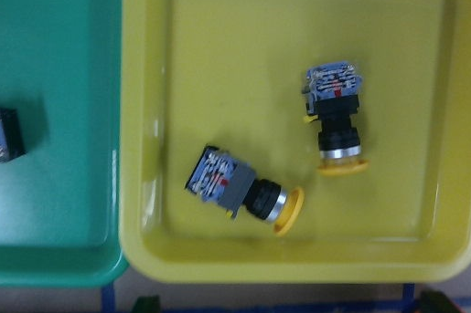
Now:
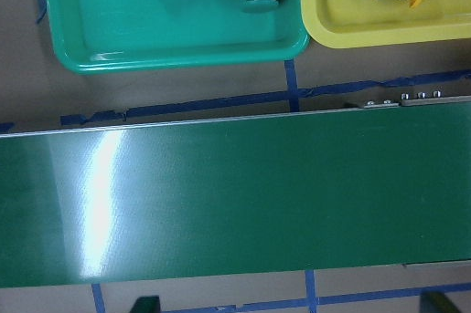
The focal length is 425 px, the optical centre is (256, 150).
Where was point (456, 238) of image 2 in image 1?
out of view
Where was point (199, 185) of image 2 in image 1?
out of view
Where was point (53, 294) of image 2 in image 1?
out of view
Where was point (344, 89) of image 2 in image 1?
out of view
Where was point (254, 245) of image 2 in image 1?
out of view
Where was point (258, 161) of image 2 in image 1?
out of view
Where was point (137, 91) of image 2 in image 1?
out of view
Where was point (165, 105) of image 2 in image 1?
out of view
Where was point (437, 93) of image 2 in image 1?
out of view
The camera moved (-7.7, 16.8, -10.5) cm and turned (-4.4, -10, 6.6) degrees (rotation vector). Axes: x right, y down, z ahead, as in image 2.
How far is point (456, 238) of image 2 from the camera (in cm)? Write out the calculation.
Same point in image 1: out of view, so can't triangulate
Depth ≈ 39.7 cm
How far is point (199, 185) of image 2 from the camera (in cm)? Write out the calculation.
Same point in image 1: out of view, so can't triangulate
Depth ≈ 39.3 cm
